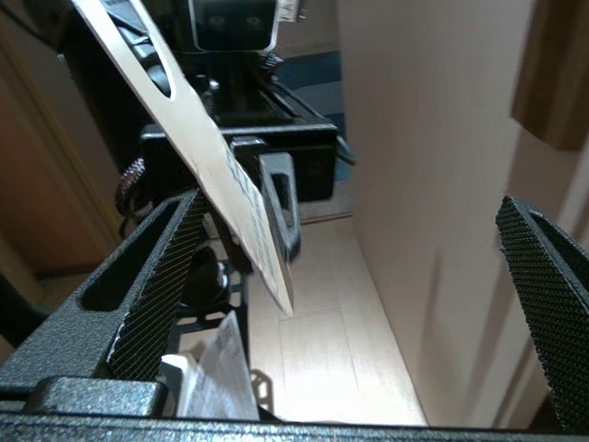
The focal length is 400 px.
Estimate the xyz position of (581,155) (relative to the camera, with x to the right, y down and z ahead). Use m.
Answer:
(0.206, -0.047, 0.273)

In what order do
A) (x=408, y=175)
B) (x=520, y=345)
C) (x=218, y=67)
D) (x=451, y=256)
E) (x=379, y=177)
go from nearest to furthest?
1. (x=218, y=67)
2. (x=520, y=345)
3. (x=451, y=256)
4. (x=408, y=175)
5. (x=379, y=177)

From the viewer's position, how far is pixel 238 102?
0.23 metres

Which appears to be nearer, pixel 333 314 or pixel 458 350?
pixel 458 350

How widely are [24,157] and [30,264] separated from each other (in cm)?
41.2

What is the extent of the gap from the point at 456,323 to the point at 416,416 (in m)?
0.46

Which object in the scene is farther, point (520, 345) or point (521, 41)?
point (520, 345)

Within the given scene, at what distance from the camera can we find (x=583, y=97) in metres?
0.25

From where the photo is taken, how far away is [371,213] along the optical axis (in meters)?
1.14

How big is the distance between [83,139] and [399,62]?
101.4 centimetres

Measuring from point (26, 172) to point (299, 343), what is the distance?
37.59 inches

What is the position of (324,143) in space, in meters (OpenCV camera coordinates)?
(0.015, -0.039, 0.198)

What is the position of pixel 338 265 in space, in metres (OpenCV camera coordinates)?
(0.151, 0.152, 1.346)

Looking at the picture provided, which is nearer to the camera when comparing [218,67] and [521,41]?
[218,67]

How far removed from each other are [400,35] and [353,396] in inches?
33.10

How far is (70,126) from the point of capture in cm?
119.4

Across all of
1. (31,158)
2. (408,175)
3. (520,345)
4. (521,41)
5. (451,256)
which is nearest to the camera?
(521,41)

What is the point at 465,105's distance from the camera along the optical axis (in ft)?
1.43

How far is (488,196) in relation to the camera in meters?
0.43

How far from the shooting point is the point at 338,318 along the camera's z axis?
1.19 meters

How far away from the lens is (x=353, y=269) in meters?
1.32

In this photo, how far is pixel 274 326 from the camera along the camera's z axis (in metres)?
1.23

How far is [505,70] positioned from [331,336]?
37.04 inches
